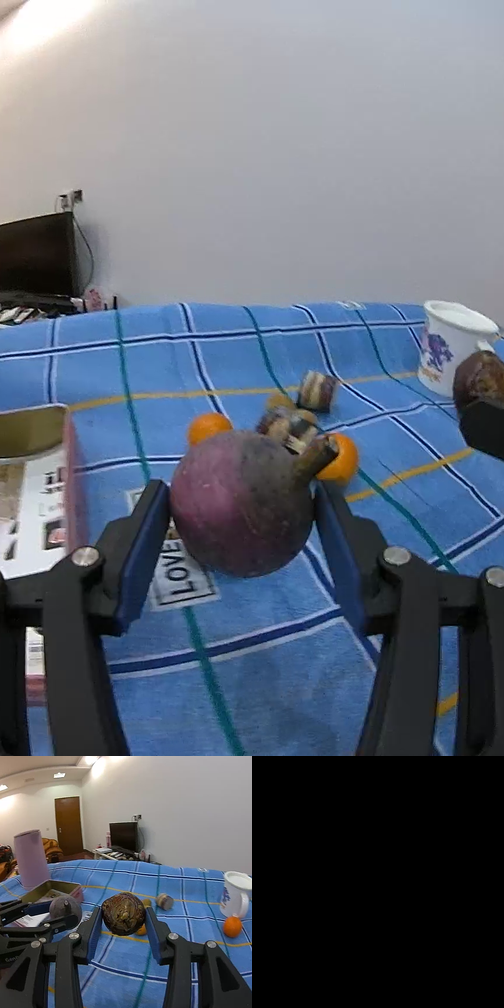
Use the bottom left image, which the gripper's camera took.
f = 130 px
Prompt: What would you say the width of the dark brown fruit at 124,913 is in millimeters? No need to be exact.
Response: 38

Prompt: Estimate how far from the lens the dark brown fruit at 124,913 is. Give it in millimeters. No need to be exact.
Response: 104

